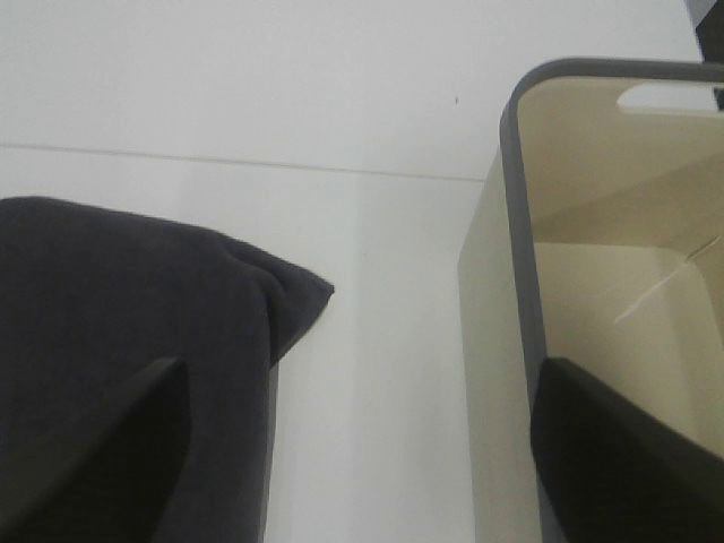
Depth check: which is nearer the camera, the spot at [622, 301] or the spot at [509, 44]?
The spot at [622, 301].
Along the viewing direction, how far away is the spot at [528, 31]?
0.618 metres.
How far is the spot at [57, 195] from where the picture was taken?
0.492 metres.
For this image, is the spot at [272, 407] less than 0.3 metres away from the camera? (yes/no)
No.
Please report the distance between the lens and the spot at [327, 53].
0.582 metres.
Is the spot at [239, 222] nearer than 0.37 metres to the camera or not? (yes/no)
No.
